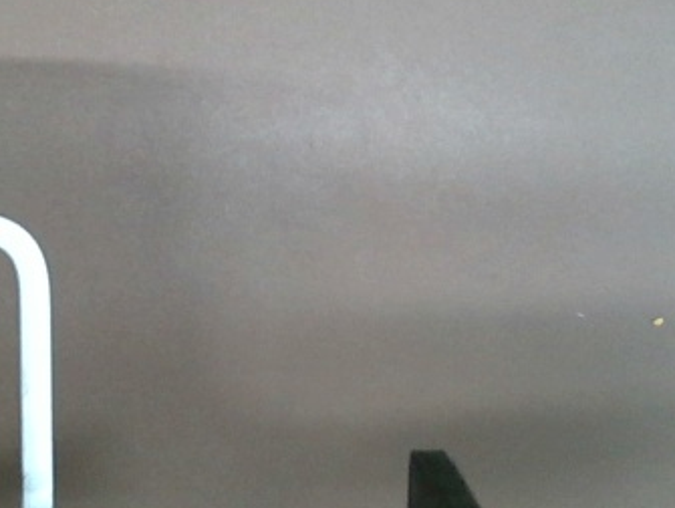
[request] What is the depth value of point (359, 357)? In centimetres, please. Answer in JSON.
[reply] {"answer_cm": 36.2}
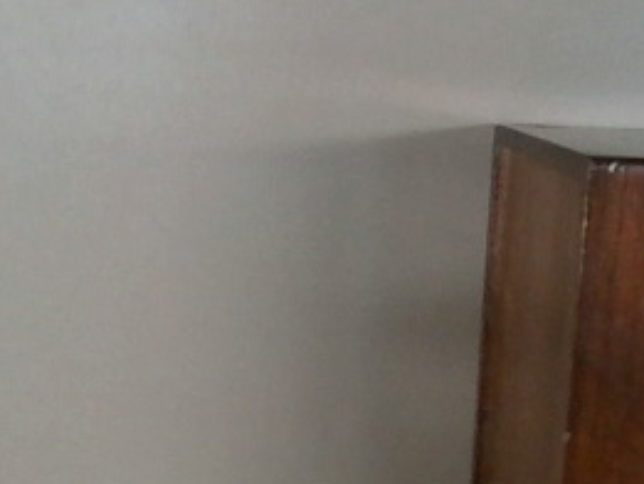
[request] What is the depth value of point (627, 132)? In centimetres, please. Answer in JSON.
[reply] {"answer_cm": 54.9}
